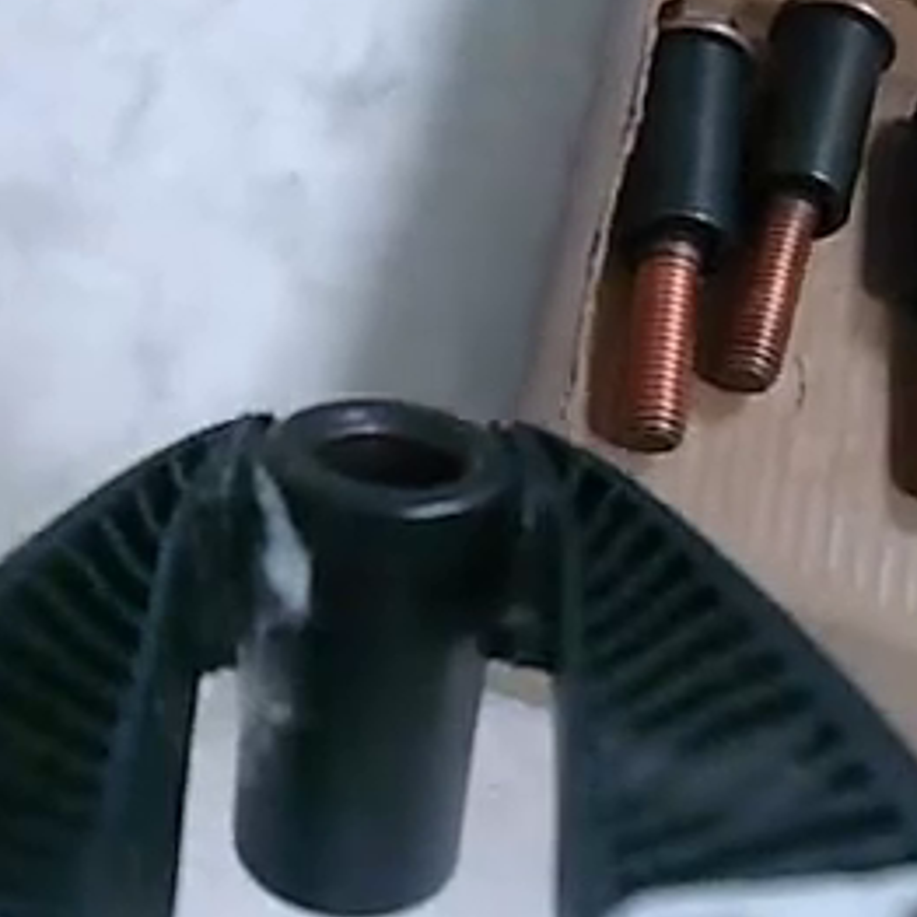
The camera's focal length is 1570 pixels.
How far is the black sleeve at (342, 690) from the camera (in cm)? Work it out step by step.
Real size ≈ 4.1 cm
Edge pixels: (288, 902), (416, 407)
Size in the image = √((416 - 288)² + (902 - 407)²) = 511 px
Distance from the camera = focal length × real size / size in the image = 1570 × 4.1 / 511 = 12.6 cm
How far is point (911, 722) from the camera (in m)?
0.173
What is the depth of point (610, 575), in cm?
10.8
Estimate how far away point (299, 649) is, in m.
0.117
